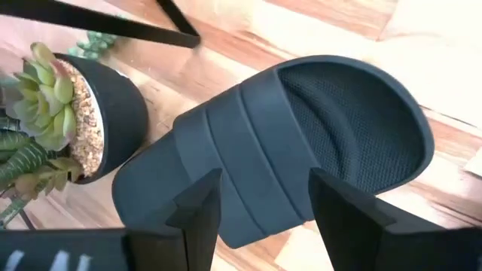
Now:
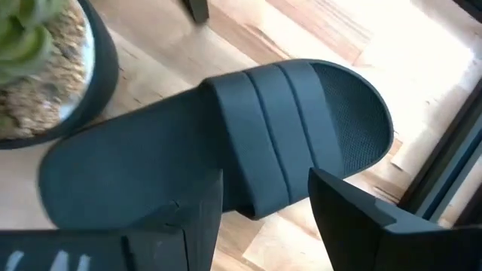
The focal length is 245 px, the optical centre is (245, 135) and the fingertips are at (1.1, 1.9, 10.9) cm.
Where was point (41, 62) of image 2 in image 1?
[73, 131]
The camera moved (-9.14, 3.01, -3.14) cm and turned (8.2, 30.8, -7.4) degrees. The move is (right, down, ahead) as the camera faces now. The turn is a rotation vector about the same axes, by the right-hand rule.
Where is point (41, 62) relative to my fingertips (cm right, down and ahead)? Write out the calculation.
Match in image 1: (73, 131)
Lens distortion: small
Without the rotation = (73, 131) rotated by (-8.2, -30.8, 7.4) degrees = (-299, 122)
Disparity in x = -299 - 41 = -340 px
Pixels from centre = -299 - 245 = -544 px
Depth = (focal length * move right - pixels from centre * move ahead) / disparity = (245 * (-9.14) - (-544) * (-3.14)) / (-340) = (-2239.3 - 1708.16) / (-340) = -3947.46 / (-340) = 11.6 cm
Right of the camera = (x - centre x) * depth / focal length = (41 - 245) * 11.6 / 245 = -9.7 cm
Down from the camera = (y - centre y) * depth / focal length = (62 - 135) * 11.6 / 245 = -3.5 cm
From the fingertips = (right, down, depth) - fingertips = (-9.7, -3.5, 11.6) - (1.1, 1.9, 10.9) = (-10.8, -5.4, 0.7) cm
If I closed now, would that point be between the fingertips? no
